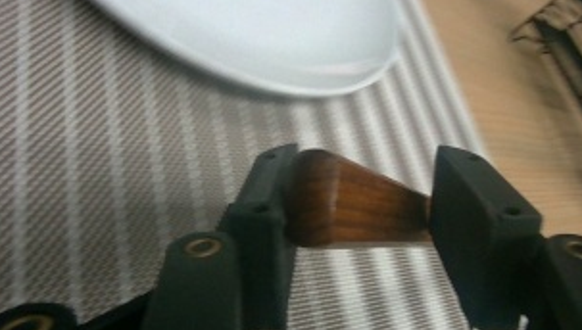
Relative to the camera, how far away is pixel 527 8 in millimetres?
471

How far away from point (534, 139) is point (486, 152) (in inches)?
3.25

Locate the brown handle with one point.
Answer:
(350, 204)

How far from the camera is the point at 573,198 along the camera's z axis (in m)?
0.309

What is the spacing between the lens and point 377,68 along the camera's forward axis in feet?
0.710

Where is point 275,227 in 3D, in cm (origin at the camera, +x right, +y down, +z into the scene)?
(-0.2, 1.1, 7.5)

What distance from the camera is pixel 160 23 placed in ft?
0.527

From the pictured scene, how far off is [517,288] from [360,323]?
0.096 metres

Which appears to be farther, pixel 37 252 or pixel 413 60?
pixel 413 60

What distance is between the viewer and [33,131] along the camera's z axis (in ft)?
0.441

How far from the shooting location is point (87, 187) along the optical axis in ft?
0.441

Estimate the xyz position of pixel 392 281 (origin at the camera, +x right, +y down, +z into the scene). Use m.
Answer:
(0.045, 0.051, 0.178)

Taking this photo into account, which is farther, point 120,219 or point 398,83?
point 398,83

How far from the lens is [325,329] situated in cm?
15.2

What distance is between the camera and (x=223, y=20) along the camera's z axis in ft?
0.648

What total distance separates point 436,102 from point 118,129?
19.6 cm

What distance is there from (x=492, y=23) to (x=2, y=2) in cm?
38.6

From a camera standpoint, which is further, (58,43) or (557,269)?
(58,43)
